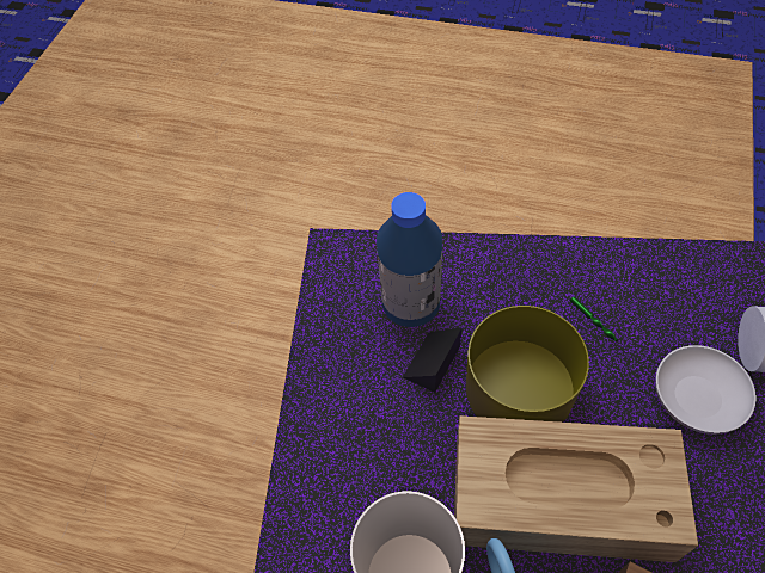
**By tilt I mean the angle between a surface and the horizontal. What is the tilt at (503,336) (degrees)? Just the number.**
88

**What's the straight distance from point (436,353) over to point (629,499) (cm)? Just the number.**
21.5

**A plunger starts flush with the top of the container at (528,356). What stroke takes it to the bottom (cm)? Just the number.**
6.5

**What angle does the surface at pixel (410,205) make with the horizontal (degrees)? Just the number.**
0

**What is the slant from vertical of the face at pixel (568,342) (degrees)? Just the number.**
1

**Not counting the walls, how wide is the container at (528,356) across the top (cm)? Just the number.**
10.4

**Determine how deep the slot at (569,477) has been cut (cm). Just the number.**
1.7

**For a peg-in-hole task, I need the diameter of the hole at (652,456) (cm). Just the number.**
2.1

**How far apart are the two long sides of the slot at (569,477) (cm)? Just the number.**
4.7

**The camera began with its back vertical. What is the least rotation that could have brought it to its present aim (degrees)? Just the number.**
57

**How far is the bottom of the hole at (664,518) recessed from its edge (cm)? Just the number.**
1.2

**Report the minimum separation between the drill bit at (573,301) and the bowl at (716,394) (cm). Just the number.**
4.9

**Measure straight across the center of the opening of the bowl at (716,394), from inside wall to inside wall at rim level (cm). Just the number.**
8.5

